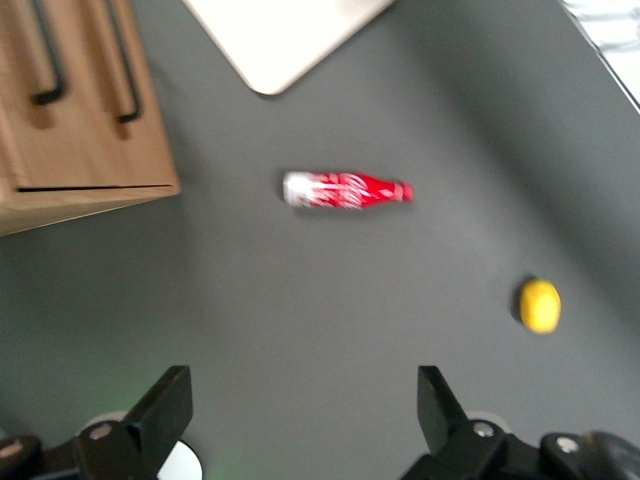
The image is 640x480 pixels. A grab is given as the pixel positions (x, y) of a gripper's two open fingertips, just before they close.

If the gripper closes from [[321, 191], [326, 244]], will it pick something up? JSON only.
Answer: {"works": false, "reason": "finger_hits_object"}

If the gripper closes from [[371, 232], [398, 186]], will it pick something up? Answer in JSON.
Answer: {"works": false, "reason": "finger_hits_object"}

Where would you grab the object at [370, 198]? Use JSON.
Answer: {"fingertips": [[346, 212], [348, 168]]}

